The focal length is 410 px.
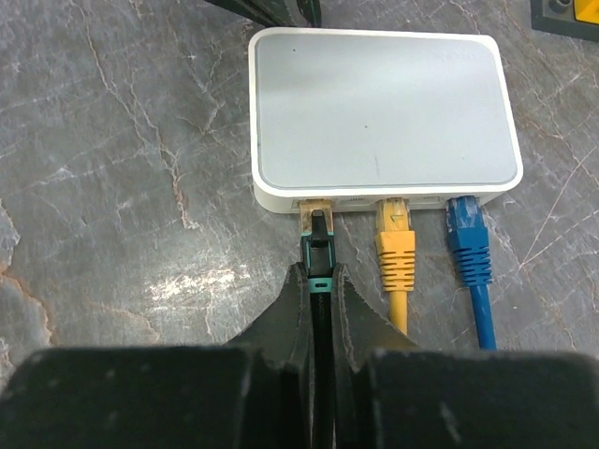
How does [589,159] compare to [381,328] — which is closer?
[381,328]

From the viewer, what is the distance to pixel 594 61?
194 mm

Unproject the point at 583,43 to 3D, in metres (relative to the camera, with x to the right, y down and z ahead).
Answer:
(0.146, -0.093, 0.196)

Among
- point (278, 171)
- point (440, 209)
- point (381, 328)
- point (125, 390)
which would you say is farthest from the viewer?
point (440, 209)

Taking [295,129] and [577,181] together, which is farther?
[577,181]

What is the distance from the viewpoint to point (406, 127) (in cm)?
15.0

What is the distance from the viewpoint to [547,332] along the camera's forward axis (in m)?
0.157

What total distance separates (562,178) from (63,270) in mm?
209

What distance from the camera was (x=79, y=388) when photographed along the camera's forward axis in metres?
0.033

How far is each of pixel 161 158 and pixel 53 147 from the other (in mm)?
40

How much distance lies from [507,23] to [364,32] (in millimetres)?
89

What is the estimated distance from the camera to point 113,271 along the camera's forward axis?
151 mm

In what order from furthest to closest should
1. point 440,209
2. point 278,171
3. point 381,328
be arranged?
1. point 440,209
2. point 278,171
3. point 381,328

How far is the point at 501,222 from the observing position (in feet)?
0.550

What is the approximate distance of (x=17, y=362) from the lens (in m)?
0.142

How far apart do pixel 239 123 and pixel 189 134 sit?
0.067 feet

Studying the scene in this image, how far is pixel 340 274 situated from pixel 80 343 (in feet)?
0.307

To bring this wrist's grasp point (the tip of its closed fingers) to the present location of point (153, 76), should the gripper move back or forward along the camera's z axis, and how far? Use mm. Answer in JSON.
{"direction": "forward", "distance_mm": 23}

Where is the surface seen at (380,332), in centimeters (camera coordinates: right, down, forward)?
(1.7, 2.2, 8.3)

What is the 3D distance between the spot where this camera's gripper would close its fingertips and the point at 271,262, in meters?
0.021

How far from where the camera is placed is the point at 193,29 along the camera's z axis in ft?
0.588

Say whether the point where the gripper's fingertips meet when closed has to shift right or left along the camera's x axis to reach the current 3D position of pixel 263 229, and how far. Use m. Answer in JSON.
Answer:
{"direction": "left", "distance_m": 0.023}

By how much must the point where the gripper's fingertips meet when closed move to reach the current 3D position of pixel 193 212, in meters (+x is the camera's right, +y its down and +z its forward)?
(-0.050, -0.022, 0.010)

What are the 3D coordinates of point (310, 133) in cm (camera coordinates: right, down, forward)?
(0.4, -3.3, 14.5)

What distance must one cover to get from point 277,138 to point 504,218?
103 millimetres

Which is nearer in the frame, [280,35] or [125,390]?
[125,390]

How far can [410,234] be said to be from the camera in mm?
147
